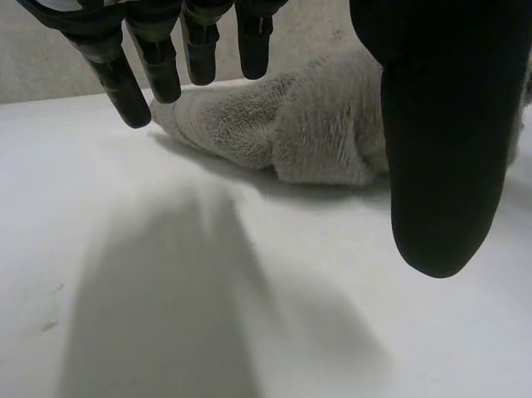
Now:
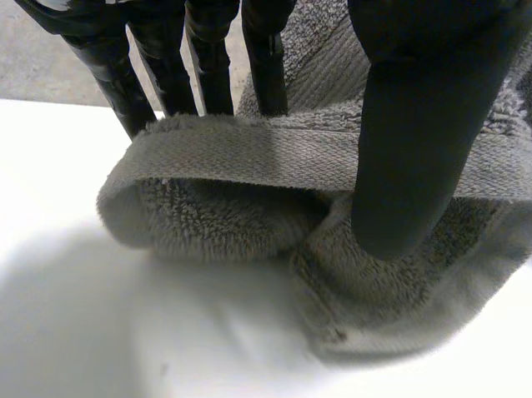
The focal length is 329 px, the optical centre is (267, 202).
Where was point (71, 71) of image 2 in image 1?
hidden
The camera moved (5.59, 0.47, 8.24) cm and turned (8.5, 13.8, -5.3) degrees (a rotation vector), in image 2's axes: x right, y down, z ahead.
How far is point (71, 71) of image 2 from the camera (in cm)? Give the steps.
In image 1: hidden, so can't triangulate
Depth by eye ≈ 55.2 cm
